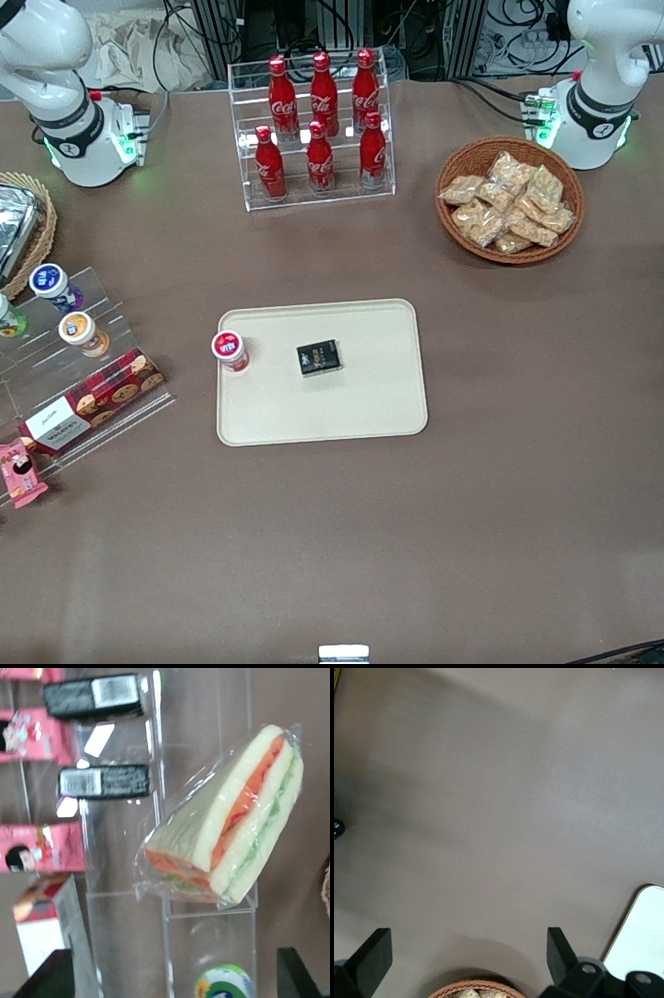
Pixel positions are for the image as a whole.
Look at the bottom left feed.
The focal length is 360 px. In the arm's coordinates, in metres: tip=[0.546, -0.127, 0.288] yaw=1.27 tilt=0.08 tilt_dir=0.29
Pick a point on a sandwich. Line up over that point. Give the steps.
Sandwich: at (229, 824)
Spot straight below the gripper: (180, 884)
Error right in the image ≈ 0.030 m
Error up in the image ≈ 0.044 m
Image right, in the arm's axes = (cos(yaw), sin(yaw)) = (cos(1.27), sin(1.27)) = (0.296, 0.955)
Image up, in the arm's axes = (-sin(yaw), cos(yaw)) = (-0.955, 0.296)
Move = error right × image right + error up × image up = 0.030 × (0.296, 0.955) + 0.044 × (-0.955, 0.296) = (-0.033, 0.042) m
New position = tip + move = (0.546, -0.127) + (-0.033, 0.042) = (0.513, -0.085) m
Length of the move = √((-0.033)² + 0.042²) = 0.053 m
Lined up before the move (within 0.02 m)? 0.053 ≥ 0.02, so no
